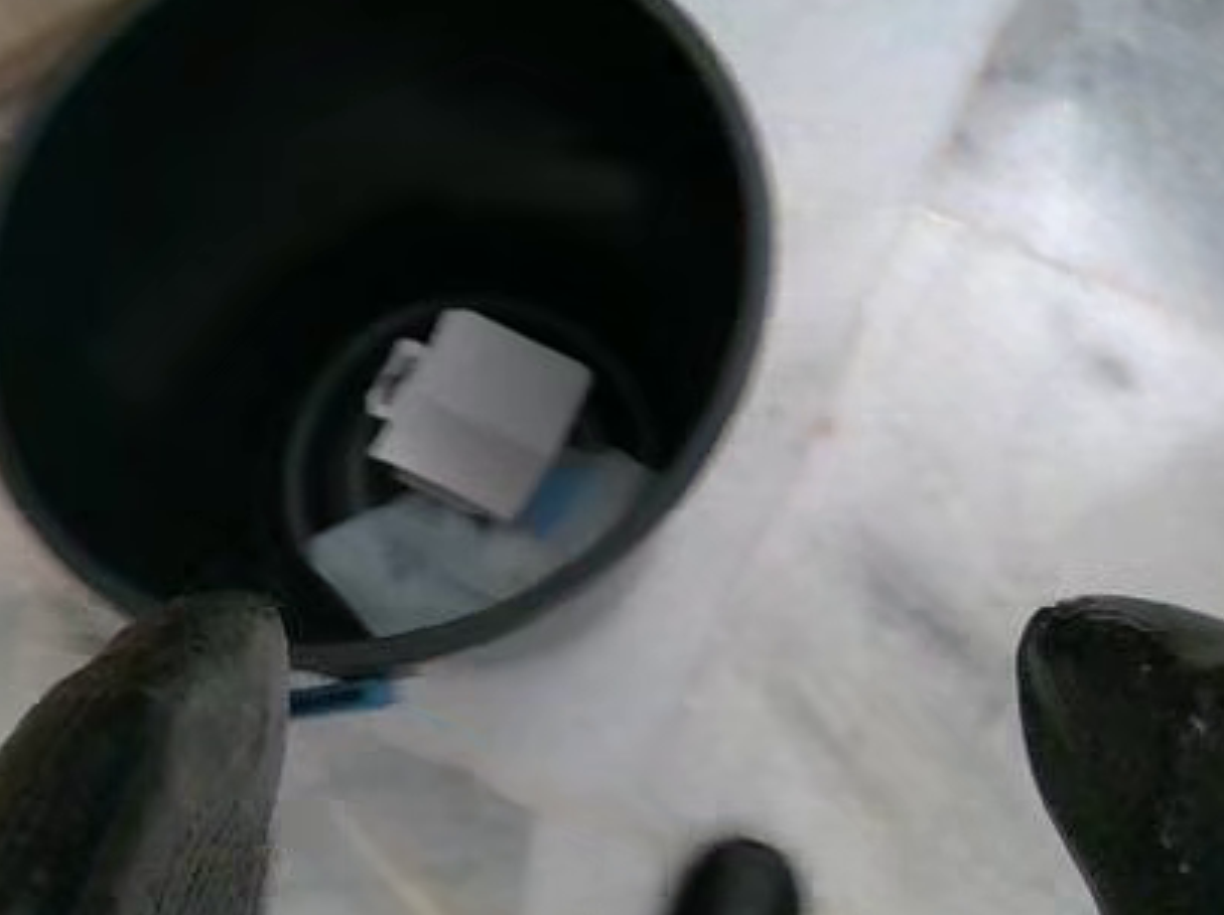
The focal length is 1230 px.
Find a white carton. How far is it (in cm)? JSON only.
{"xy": [482, 418], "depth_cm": 66.8}
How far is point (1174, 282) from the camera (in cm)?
65.5
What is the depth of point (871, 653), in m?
0.640
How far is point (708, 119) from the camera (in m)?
0.419
